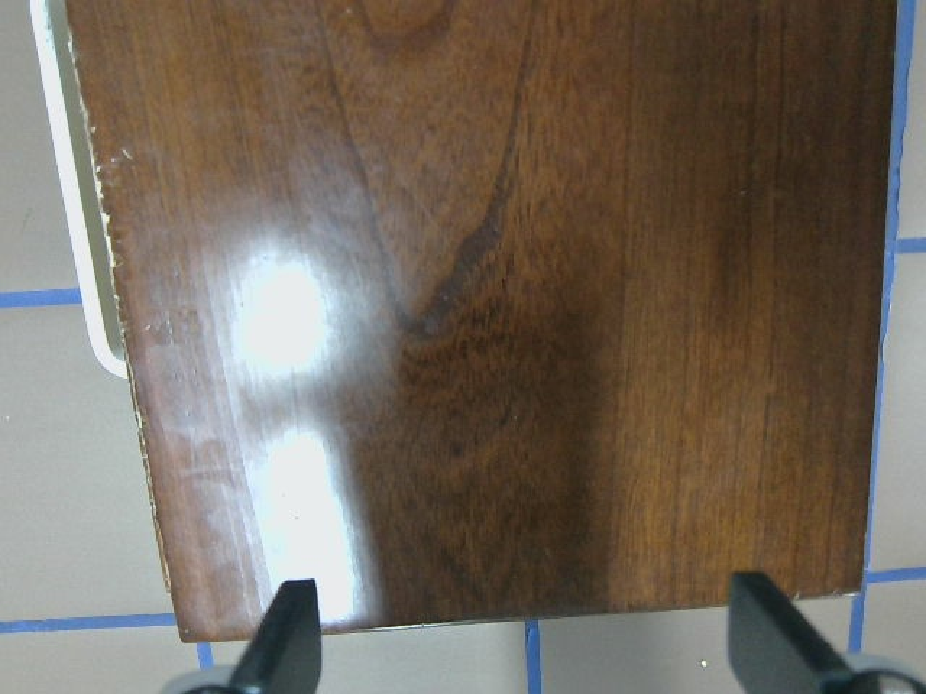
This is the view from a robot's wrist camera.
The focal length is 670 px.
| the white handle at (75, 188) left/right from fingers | left: 17.2 cm |
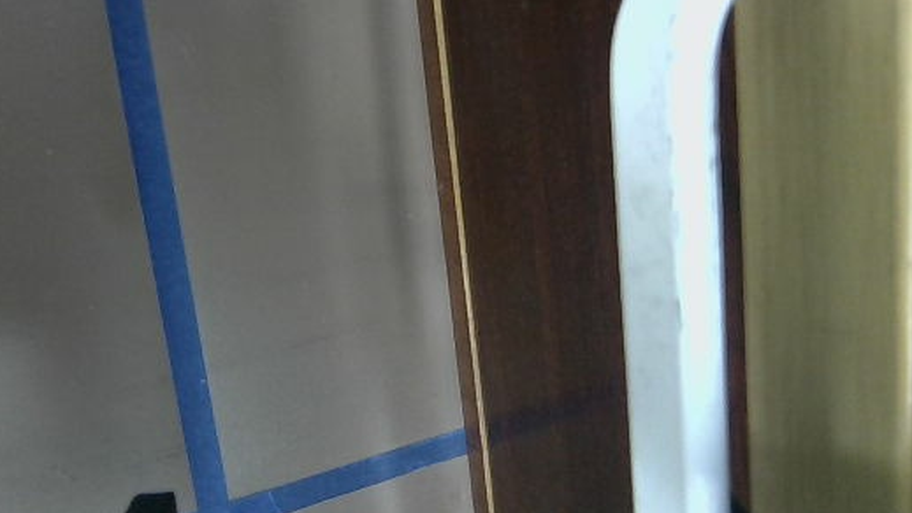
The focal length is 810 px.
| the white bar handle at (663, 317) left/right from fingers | right: 3.1 cm |
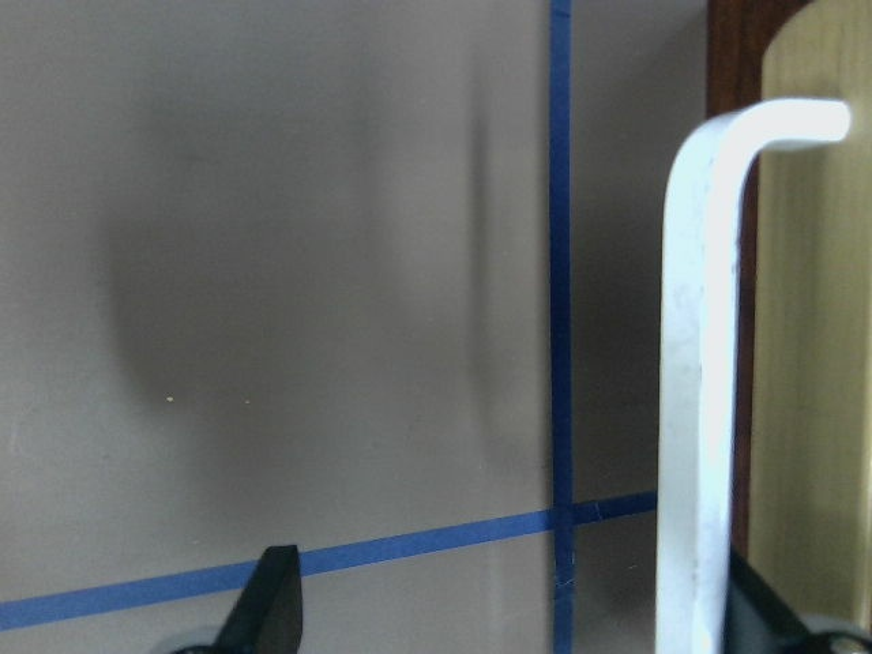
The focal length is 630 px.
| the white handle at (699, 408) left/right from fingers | right: 3.9 cm |
